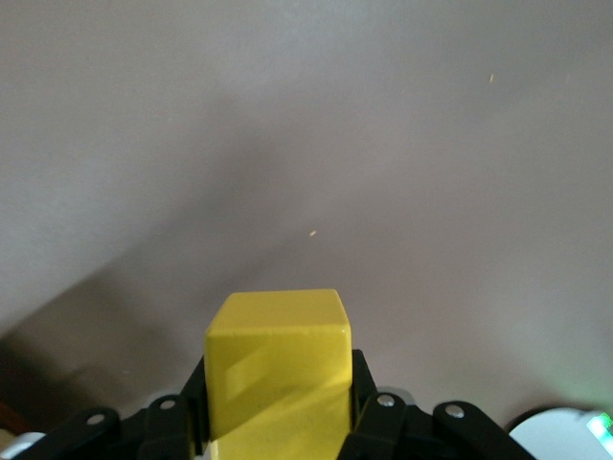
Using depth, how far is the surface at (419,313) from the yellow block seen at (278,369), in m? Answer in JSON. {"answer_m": 0.393}
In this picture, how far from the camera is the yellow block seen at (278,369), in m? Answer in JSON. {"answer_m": 0.123}
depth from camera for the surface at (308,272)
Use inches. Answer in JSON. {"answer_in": 17.5}
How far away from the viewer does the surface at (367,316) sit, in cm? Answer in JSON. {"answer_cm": 47.6}
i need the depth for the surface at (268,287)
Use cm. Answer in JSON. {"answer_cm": 44.9}
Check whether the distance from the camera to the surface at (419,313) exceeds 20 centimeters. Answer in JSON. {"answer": true}
